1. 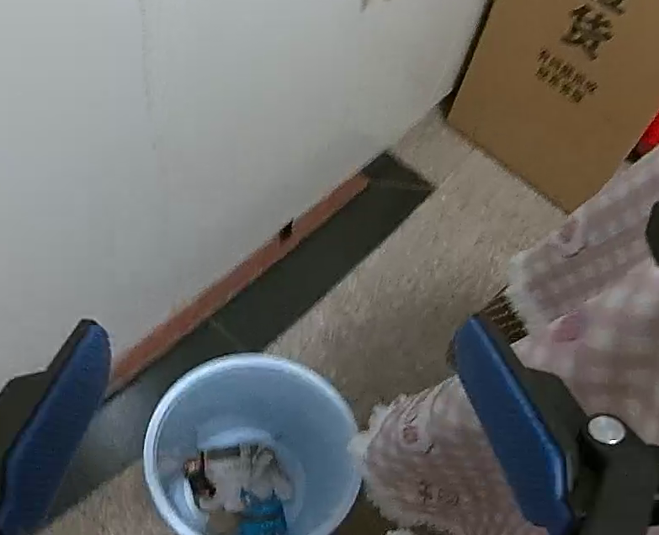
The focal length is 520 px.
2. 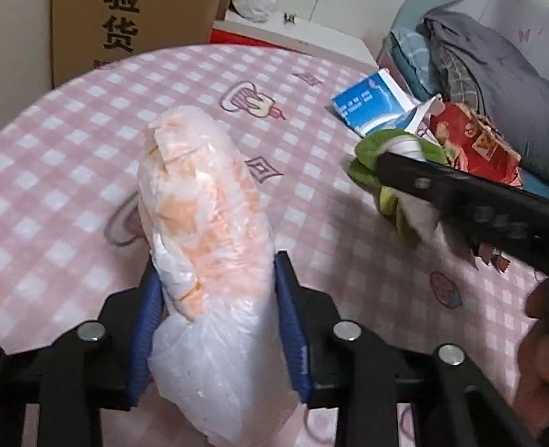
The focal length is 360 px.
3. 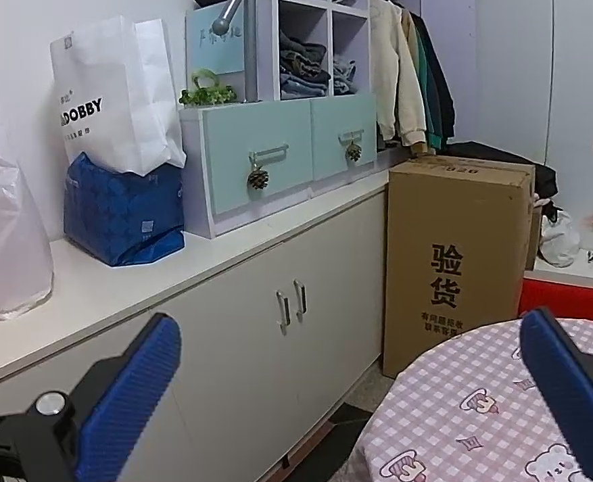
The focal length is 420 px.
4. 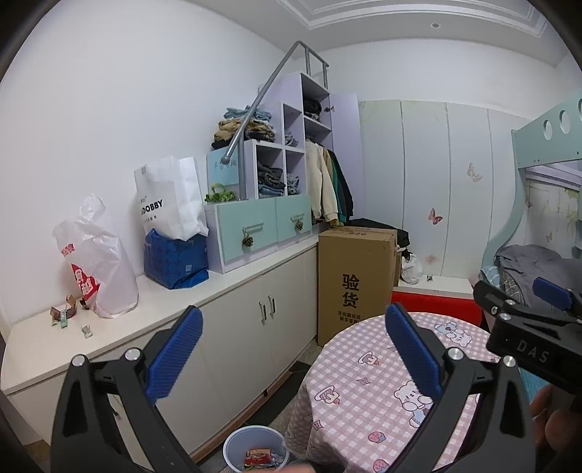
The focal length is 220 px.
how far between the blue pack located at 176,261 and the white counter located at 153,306 roughly 19.9 centimetres
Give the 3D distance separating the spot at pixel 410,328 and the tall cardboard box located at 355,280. roughly 124.8 centimetres
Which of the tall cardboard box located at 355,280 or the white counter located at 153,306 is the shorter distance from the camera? the white counter
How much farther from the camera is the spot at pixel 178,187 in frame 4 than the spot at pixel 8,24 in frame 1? 46.5 centimetres
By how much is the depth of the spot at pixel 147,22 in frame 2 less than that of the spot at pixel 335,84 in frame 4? 90.0 centimetres
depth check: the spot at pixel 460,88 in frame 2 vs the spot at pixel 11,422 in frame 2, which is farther the spot at pixel 460,88 in frame 2
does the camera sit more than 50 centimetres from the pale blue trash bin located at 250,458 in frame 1 yes
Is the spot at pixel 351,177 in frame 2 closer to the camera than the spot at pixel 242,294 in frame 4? yes
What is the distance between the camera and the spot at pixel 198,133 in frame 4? roughly 109.8 centimetres
